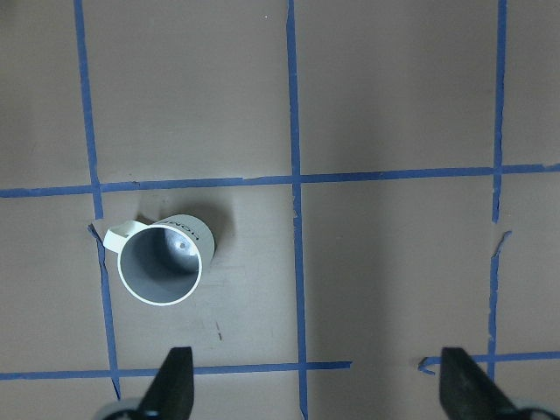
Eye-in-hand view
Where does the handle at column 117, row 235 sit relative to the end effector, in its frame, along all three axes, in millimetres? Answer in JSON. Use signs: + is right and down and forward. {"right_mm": -183, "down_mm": -4, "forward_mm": 255}
